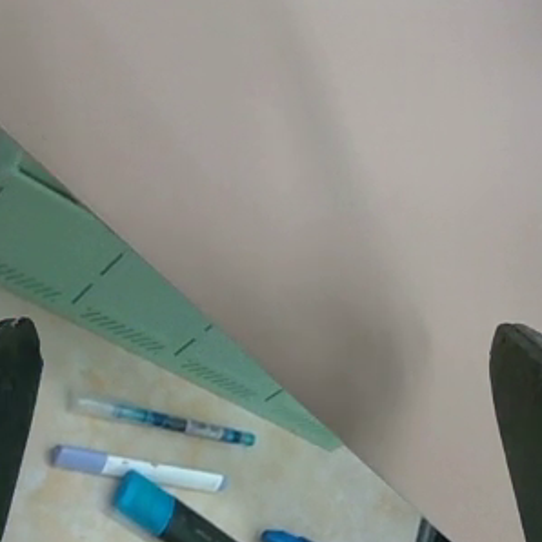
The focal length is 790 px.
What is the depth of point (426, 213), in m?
0.18
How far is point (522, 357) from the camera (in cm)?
13.1
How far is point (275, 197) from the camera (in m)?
0.14
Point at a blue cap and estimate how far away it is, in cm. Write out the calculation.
Pixel: (140, 501)
Opposite edges: (119, 485), (170, 521)
Apparent size = sqrt((170 - 119)^2 + (521 - 485)^2) = 62 px
Actual size: about 3.7 cm
Depth = focal length * actual size / apparent size = 790 * 3.7 / 62 = 47.1 cm
